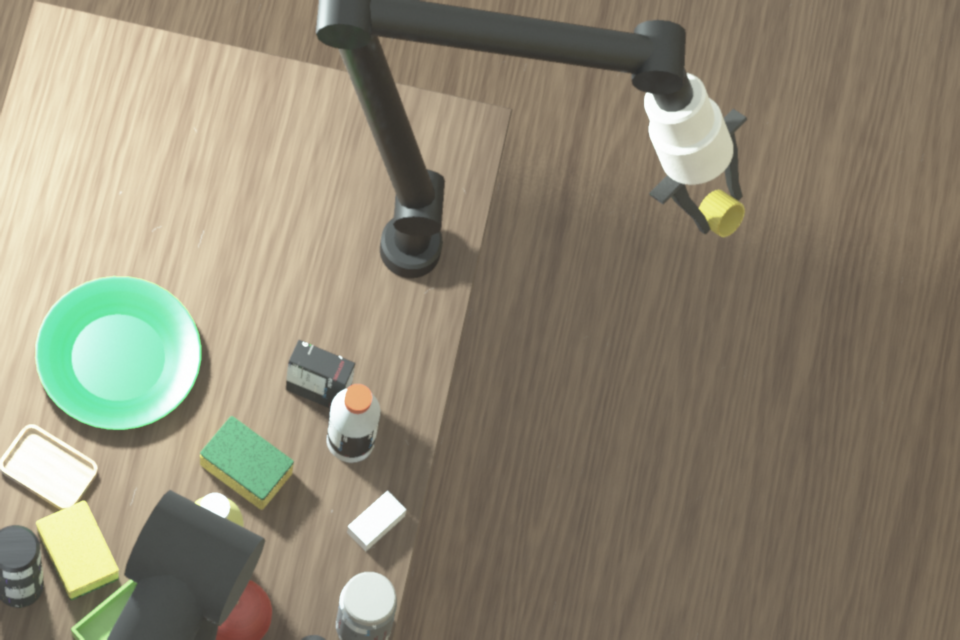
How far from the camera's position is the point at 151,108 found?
3.685 m

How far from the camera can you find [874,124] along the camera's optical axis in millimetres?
4648

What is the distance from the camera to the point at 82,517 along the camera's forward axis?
3.457 meters

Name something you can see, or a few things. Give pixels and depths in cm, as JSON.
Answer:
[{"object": "jar", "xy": [366, 608], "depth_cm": 336.5}, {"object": "box", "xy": [376, 521], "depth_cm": 349.5}]

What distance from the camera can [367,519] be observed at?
3.494m

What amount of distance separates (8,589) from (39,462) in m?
0.181

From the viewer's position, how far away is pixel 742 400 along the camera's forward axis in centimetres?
446.2

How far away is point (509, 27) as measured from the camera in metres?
3.165

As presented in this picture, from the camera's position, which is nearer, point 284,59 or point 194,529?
point 194,529

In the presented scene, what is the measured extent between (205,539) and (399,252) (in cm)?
84.1

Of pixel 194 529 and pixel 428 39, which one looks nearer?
pixel 194 529

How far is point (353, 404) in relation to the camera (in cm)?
342.5

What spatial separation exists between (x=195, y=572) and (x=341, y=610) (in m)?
0.578

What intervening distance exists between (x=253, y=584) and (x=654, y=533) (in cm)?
107.3

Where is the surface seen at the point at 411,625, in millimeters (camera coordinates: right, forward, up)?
(-93, 4290, -415)

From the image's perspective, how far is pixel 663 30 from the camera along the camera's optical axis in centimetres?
323.8

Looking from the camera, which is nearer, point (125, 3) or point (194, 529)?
point (194, 529)

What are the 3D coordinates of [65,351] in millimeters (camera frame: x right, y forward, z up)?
(-466, 3552, -35)
